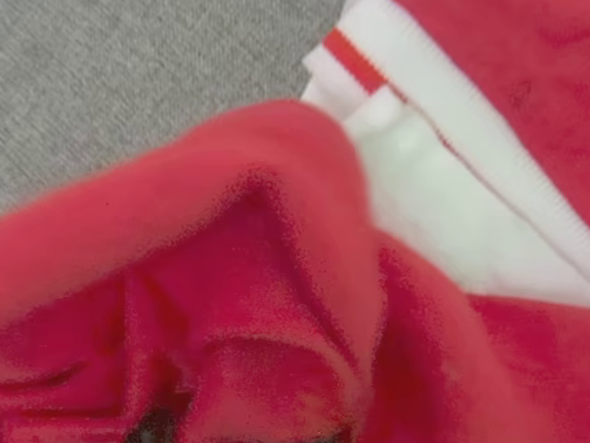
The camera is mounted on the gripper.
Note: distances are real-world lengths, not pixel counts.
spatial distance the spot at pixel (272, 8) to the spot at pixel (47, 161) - 60 mm
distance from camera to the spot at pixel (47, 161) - 157 mm
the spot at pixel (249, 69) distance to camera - 151 mm
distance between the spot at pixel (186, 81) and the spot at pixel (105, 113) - 20 mm
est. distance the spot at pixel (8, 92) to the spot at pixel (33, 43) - 13 mm
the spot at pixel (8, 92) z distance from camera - 163 mm
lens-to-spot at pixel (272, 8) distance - 153 mm
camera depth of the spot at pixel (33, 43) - 164 mm
